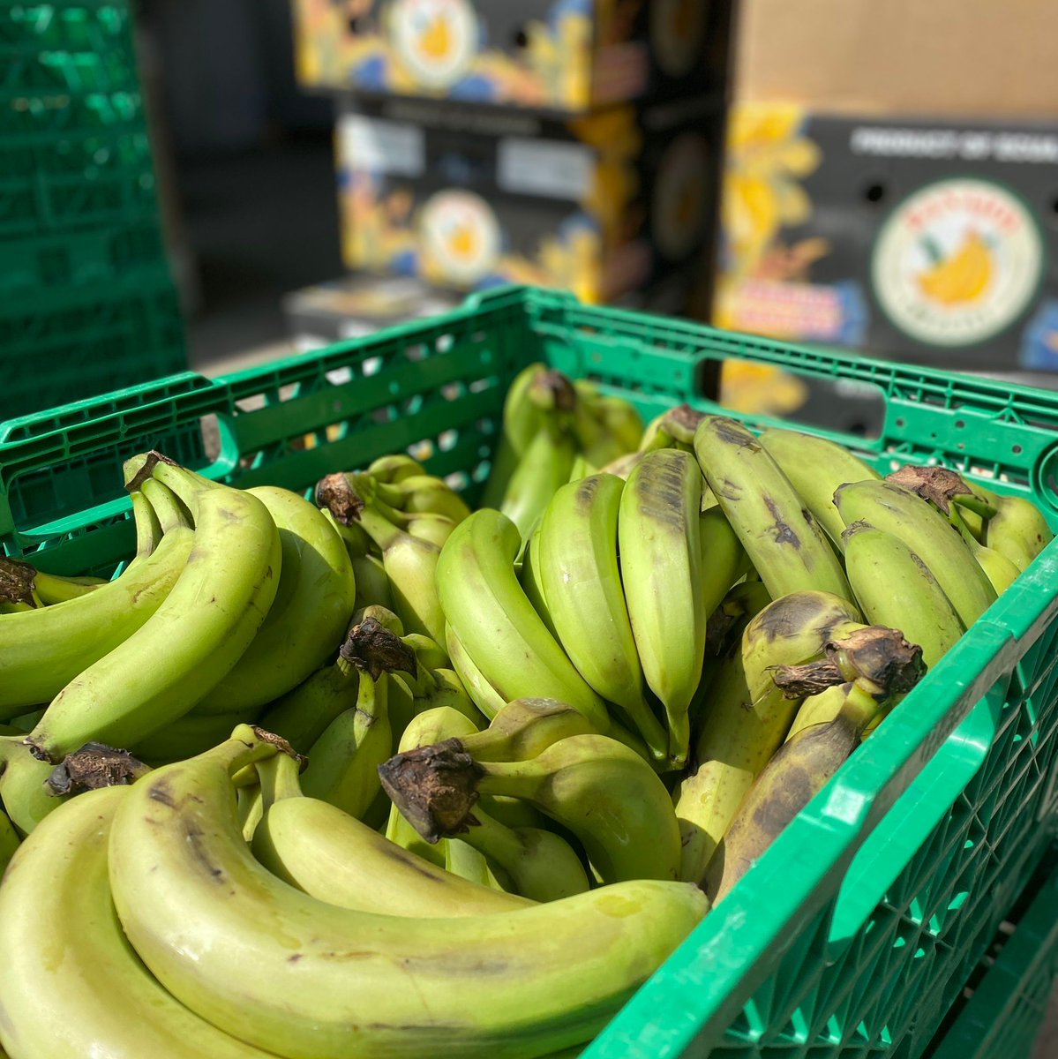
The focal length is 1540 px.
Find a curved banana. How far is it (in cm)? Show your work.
Pixel: (664, 582)
Edges: (657, 452), (677, 763)
Span in the image = sqrt((677 - 657)^2 + (763 - 452)^2) = 312 px
Physical span: about 15.0 cm
Depth = focal length * physical span / span in the image = 1540 * 15.0 / 312 = 74.0 cm
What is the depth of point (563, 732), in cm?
69.7
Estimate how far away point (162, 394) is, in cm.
83.8
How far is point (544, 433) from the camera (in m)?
0.953
